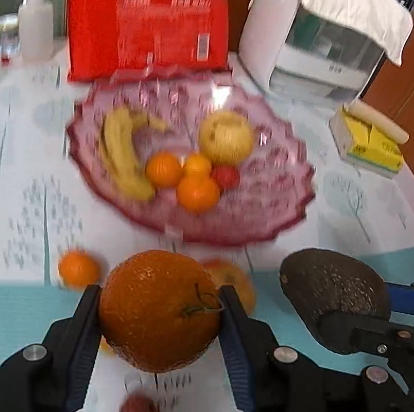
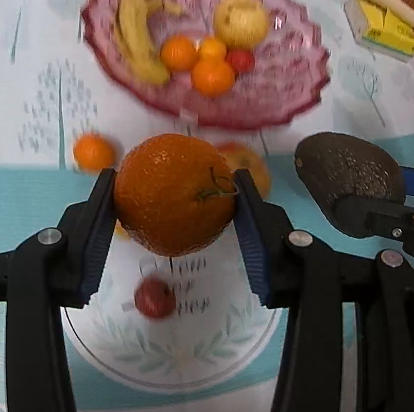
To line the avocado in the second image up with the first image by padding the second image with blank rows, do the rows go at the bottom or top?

Top

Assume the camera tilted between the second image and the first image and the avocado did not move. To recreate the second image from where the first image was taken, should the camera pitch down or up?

Down

